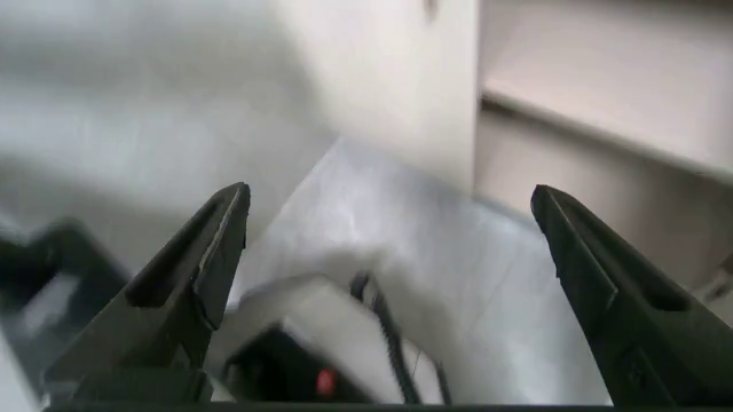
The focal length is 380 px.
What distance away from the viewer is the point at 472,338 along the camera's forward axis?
771 mm

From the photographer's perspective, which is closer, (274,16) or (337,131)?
(274,16)

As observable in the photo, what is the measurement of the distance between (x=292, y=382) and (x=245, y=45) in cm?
59.1

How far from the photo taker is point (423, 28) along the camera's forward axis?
0.450 meters

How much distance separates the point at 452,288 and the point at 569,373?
0.868ft

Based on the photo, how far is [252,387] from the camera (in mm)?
592

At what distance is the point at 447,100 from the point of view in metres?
0.547

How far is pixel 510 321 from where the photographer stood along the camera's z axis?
76.8cm

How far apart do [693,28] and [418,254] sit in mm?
605

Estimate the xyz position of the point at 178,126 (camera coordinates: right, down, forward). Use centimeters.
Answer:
(-33.6, -14.0, 67.4)

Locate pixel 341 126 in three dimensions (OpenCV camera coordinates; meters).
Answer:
(-0.053, -0.183, 0.883)

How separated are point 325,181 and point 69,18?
2.067 feet

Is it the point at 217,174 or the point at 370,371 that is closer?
the point at 370,371

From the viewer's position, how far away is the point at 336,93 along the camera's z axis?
753mm

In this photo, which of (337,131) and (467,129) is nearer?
(467,129)

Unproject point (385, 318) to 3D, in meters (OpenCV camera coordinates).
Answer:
(0.034, 0.184, 0.602)

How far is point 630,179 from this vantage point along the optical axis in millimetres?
708

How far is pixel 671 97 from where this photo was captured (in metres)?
0.473

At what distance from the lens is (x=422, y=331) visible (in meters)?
0.799

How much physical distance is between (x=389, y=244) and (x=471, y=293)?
215 mm

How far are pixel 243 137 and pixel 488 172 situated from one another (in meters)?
0.526
